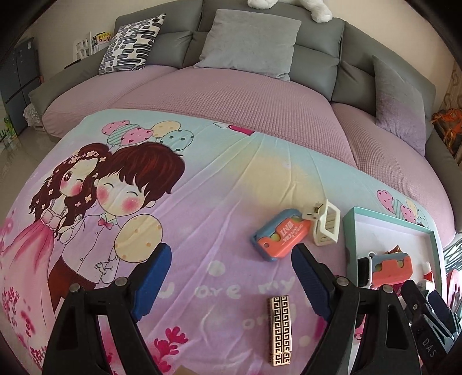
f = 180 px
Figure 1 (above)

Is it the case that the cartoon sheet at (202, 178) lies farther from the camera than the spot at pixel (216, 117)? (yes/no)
no
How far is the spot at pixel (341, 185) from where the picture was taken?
268 mm
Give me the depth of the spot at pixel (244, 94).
437 mm
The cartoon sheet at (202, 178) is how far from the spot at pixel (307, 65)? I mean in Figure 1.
791 mm
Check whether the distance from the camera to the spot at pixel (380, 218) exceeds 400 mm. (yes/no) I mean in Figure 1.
no
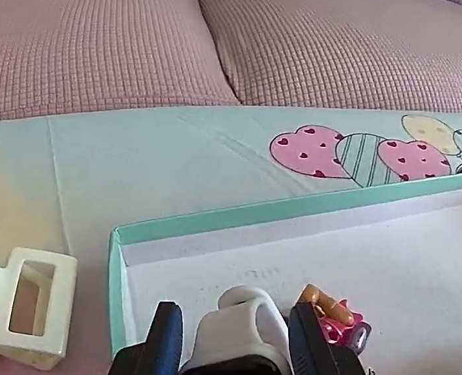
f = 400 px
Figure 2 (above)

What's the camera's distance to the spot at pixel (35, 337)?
147 mm
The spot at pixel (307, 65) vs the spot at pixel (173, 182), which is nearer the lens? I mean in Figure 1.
the spot at pixel (173, 182)
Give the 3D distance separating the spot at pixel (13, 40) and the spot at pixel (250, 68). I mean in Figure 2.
274 mm
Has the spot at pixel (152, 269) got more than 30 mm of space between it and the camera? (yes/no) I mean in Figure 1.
yes
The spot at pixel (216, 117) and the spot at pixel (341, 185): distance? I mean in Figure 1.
297 mm
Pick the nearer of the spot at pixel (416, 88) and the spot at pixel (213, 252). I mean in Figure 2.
the spot at pixel (213, 252)
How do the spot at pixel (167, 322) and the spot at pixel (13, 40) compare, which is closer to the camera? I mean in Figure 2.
the spot at pixel (167, 322)
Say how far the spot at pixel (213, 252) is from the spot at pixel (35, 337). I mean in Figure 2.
103 mm
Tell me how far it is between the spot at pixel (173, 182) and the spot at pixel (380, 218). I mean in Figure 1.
327 mm
